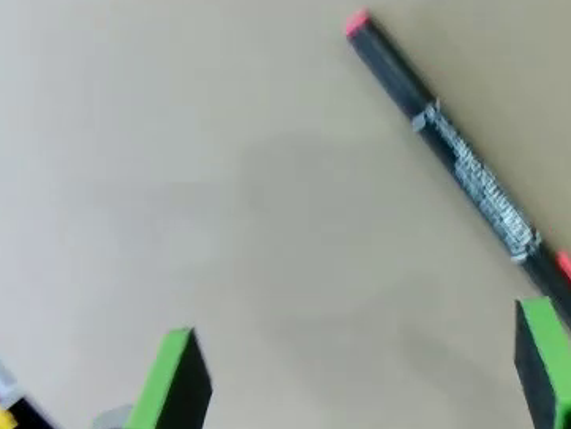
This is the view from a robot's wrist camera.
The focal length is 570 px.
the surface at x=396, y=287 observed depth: 20.9 cm.
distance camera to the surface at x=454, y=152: 16.1 cm.
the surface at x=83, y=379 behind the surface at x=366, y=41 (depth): 21.1 cm.
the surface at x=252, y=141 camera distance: 20.4 cm.
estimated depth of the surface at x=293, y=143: 19.7 cm.
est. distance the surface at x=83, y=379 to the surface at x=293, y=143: 26.2 cm.
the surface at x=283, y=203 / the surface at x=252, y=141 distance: 2.6 cm.
